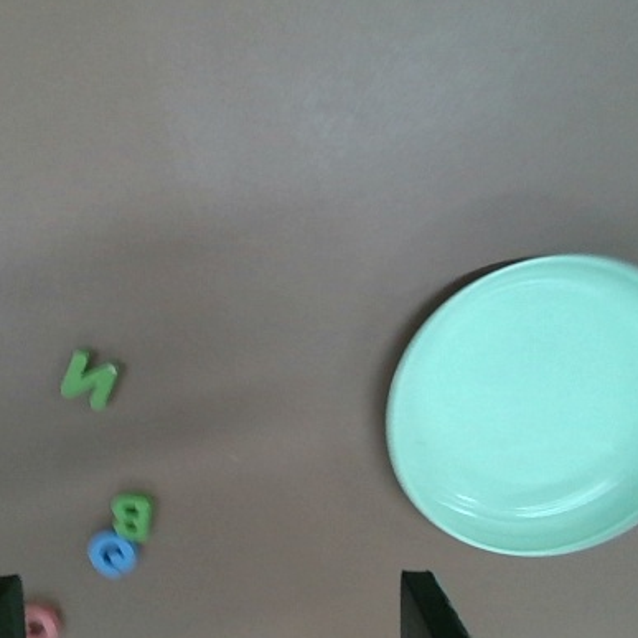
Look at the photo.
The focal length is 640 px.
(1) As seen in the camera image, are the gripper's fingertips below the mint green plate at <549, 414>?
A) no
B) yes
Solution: B)
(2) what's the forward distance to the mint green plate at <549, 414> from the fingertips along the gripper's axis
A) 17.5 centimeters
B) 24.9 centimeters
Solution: B)
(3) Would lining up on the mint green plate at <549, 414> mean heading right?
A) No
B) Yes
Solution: B)
